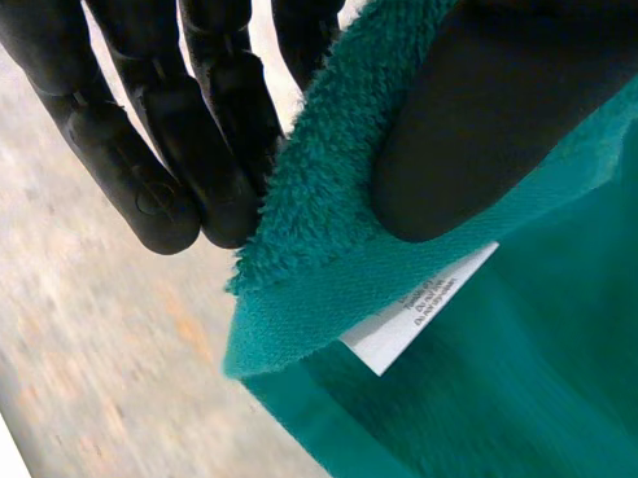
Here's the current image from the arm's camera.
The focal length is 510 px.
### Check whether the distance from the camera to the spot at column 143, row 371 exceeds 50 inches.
No

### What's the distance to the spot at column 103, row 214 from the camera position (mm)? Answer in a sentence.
The spot at column 103, row 214 is at a depth of 578 millimetres.

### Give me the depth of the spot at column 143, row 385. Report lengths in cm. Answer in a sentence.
From where the picture was taken, the spot at column 143, row 385 is about 53.5 centimetres away.

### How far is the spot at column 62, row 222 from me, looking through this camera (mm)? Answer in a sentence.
Along the camera's viewing axis, the spot at column 62, row 222 is 582 millimetres out.

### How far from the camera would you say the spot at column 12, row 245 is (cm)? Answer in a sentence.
In camera coordinates, the spot at column 12, row 245 has a depth of 58.4 centimetres.

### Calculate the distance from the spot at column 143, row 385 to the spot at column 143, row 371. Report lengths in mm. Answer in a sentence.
As the crow flies, the spot at column 143, row 385 to the spot at column 143, row 371 is 15 millimetres.

